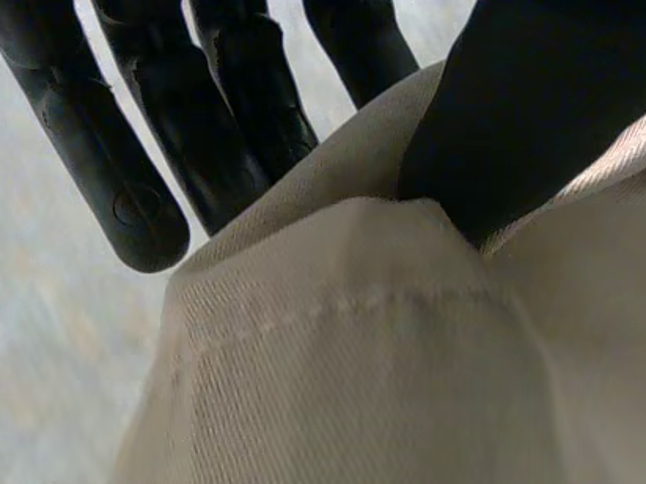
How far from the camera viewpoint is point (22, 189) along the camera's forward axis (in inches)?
24.42

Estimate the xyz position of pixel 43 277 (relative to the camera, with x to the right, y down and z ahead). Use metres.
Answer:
(-0.285, 0.036, 0.623)

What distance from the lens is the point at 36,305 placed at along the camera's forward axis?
24.42 inches

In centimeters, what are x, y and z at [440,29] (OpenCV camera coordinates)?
(15.2, -27.5, 80.4)

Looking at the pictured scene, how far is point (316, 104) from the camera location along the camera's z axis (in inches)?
29.66

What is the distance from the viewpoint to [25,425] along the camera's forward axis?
0.611 m

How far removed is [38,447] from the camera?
0.613 m

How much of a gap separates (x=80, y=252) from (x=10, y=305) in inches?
3.41

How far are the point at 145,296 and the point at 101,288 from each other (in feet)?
0.149

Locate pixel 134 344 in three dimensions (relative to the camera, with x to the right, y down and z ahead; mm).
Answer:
(-199, 109, 646)

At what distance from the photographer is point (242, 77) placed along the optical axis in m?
0.146

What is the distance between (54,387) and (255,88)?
22.49 inches

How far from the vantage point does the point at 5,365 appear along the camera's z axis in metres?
0.610

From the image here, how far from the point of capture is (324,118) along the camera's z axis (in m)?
0.754

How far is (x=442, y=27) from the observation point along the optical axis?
804mm
